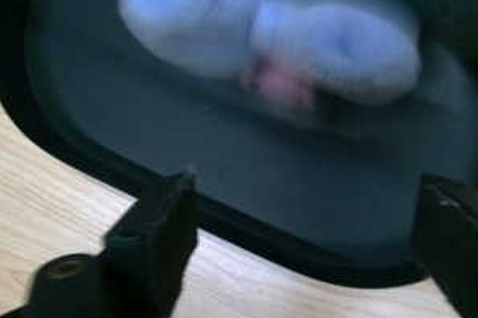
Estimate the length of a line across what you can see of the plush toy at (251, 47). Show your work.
True span ≈ 16.0 cm
Endpoints: (140, 41), (418, 57)
Span in the image = √((418 - 140)² + (57 - 41)²) = 278 px
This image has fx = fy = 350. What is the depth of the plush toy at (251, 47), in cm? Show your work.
Distance = focal length × true span / span in the image = 350 × 16.0 / 278 = 20.1 cm
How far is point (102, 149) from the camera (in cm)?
21.6
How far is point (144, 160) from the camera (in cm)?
21.3
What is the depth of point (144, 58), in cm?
20.9
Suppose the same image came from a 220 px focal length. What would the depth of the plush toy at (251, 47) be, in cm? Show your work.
Distance = focal length × true span / span in the image = 220 × 16.0 / 278 = 12.7 cm
